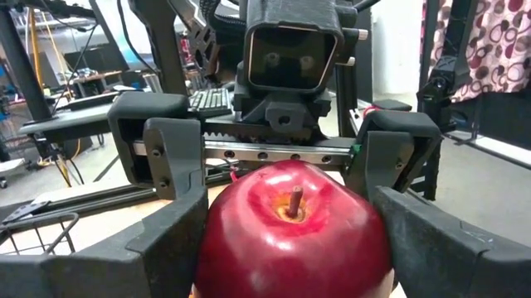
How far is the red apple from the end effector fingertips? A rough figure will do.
Roughly 3 cm.
